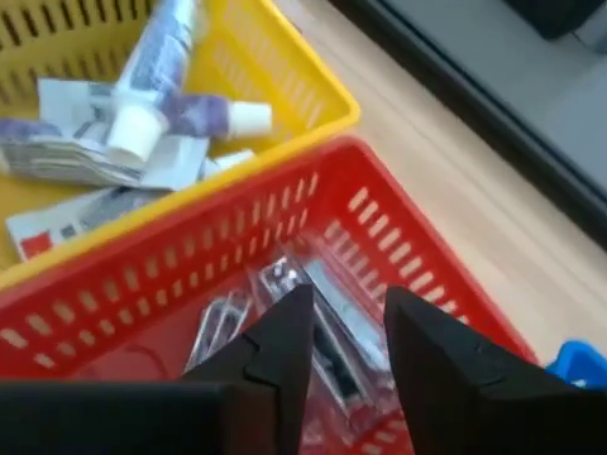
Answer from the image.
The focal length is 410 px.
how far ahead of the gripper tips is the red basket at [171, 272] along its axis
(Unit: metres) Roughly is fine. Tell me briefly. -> The axial distance from the jaws to the red basket at [171, 272] is 0.04 m.
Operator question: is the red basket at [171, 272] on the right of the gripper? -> No
